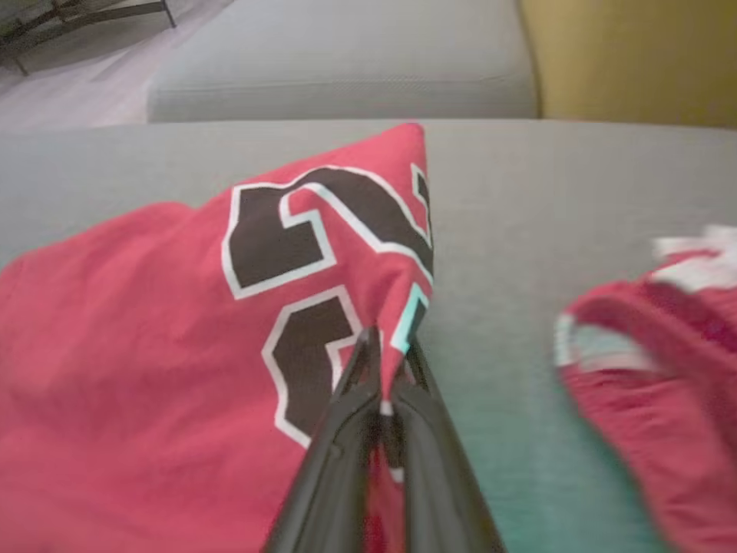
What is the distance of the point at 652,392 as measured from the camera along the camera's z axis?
0.14 metres

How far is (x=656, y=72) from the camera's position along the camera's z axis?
37.9 centimetres

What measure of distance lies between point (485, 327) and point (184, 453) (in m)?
0.13

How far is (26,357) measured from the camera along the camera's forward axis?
5.77 inches

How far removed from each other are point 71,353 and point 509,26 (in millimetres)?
650

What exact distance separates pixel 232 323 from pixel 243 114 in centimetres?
48.6

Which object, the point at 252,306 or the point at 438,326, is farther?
the point at 438,326

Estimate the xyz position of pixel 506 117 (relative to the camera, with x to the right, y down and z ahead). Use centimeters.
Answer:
(17.7, -20.4, 49.5)

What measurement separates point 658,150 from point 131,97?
5.504 ft

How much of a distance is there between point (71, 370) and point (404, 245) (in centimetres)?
13.0

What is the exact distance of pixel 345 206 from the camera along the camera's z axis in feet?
0.37

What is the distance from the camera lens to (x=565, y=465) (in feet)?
0.44

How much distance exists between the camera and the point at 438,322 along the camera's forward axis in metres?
0.18

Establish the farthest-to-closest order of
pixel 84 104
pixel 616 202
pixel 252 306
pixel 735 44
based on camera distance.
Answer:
1. pixel 84 104
2. pixel 735 44
3. pixel 616 202
4. pixel 252 306

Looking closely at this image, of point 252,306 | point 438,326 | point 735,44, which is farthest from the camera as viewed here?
point 735,44

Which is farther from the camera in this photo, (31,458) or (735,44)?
(735,44)

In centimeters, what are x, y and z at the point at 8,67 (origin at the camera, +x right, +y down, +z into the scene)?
(-178.3, -103.8, 191.0)

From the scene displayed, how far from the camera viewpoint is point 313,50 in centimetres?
52.9

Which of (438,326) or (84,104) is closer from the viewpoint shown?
(438,326)

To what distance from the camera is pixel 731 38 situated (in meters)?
0.34

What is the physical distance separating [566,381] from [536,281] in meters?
0.06

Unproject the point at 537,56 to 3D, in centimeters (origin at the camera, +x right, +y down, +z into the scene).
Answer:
(23.7, -30.9, 54.1)

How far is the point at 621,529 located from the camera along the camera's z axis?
0.12 metres
